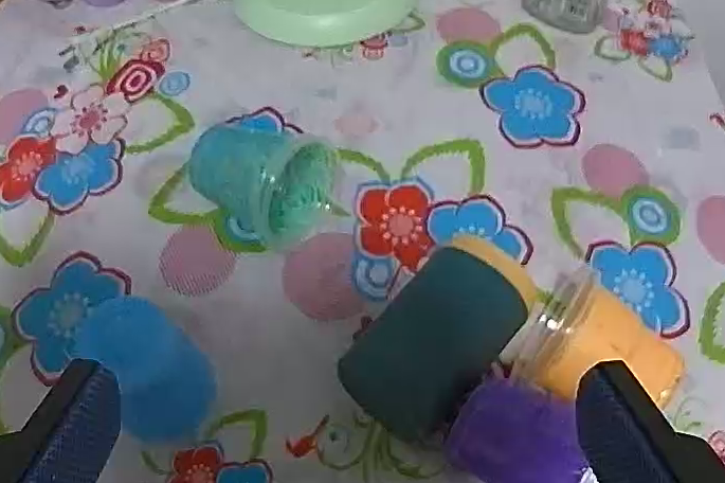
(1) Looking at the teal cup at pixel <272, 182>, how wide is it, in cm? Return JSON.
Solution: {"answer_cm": 6.6}
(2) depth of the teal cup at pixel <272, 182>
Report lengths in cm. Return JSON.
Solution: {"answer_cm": 37.7}
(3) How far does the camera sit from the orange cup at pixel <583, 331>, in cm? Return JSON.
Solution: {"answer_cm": 31.2}
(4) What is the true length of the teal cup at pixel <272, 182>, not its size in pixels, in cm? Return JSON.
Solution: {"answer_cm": 9.8}
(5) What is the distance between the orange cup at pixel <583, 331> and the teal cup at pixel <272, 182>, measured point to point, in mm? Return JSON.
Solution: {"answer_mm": 192}
